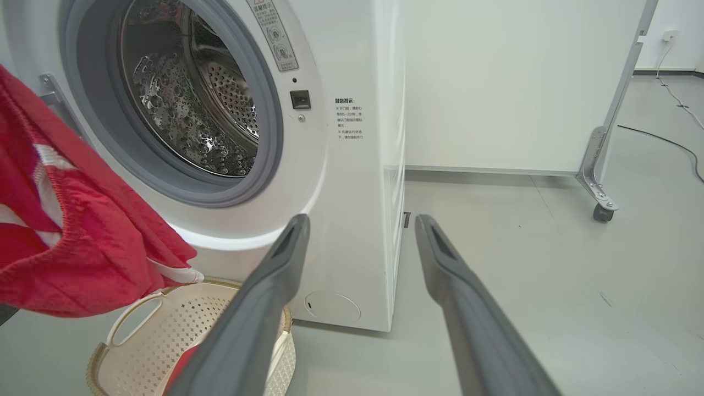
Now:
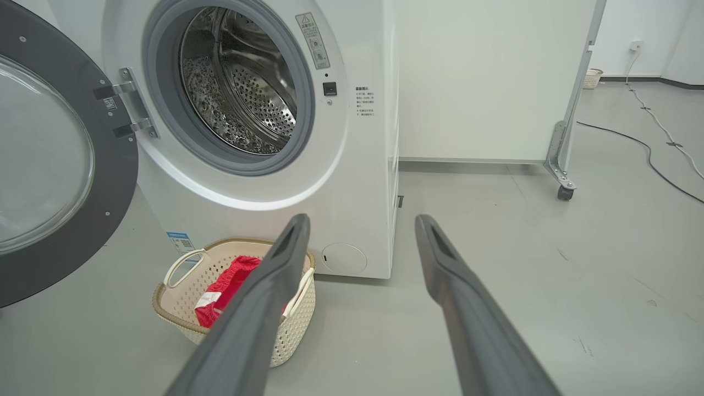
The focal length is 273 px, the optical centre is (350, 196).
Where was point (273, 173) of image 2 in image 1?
[240, 205]
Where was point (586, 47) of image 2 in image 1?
[636, 38]
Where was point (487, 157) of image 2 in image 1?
[508, 167]
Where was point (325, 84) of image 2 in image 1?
[294, 94]
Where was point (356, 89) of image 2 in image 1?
[336, 101]
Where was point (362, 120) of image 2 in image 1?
[347, 143]
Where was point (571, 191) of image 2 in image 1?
[610, 212]
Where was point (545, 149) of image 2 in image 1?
[579, 159]
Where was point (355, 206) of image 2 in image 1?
[343, 251]
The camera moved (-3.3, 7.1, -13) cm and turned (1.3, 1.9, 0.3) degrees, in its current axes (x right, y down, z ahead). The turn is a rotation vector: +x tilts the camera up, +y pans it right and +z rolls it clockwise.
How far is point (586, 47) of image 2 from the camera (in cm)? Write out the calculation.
In image 1: (636, 38)
Lens distortion: too large to triangulate
Depth by eye: about 77.1 cm
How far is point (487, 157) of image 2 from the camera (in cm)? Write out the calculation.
In image 1: (508, 167)
Lens distortion: small
Without the rotation = (508, 167) rotated by (-1.3, -1.9, -0.3) degrees = (496, 173)
Disparity in y = 173 - 157 = 16 px
Pixels from centre = 173 - 196 = -23 px
Depth = (focal length * move down - pixels from centre * move ahead) / disparity = (273 * 7.1 - (-23) * (-13)) / 16 = (1938.3 - 299) / 16 = 1639.3 / 16 = 102.5 cm
